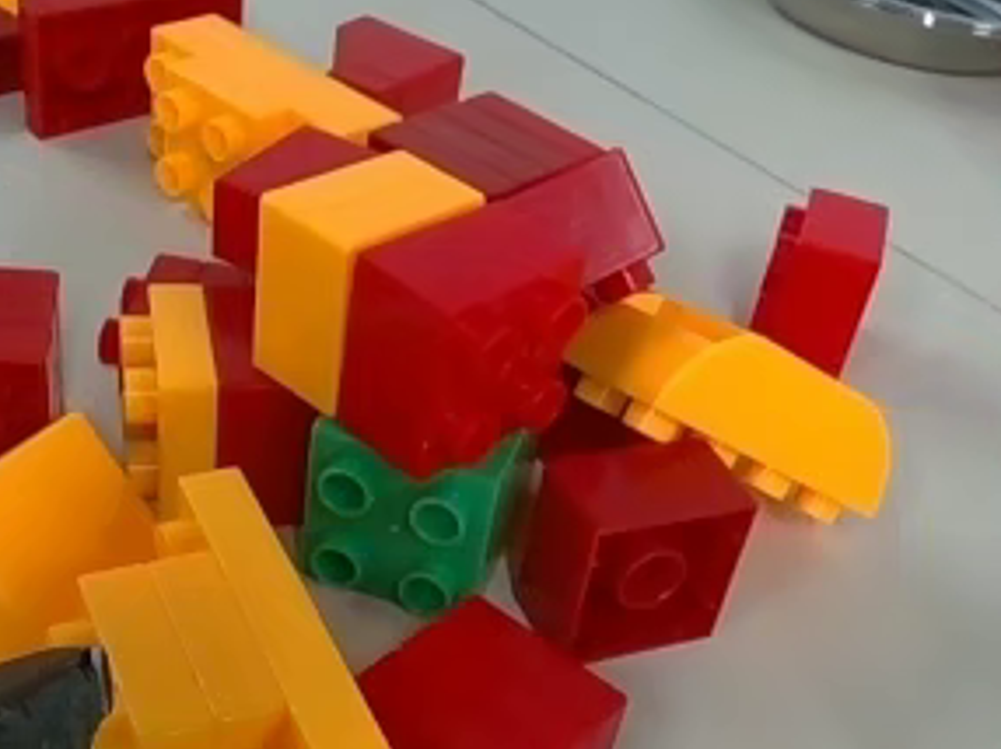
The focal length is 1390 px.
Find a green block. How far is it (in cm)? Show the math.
Pixel: (414, 512)
Edges: (305, 511), (503, 529)
Size in the image = √((503 − 305)² + (529 − 511)²) = 199 px
Actual size ≈ 3.2 cm
Depth = focal length × actual size / size in the image = 1390 × 3.2 / 199 = 22.4 cm
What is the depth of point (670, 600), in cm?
22.4
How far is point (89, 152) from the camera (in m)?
0.315
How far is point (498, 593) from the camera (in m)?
0.232
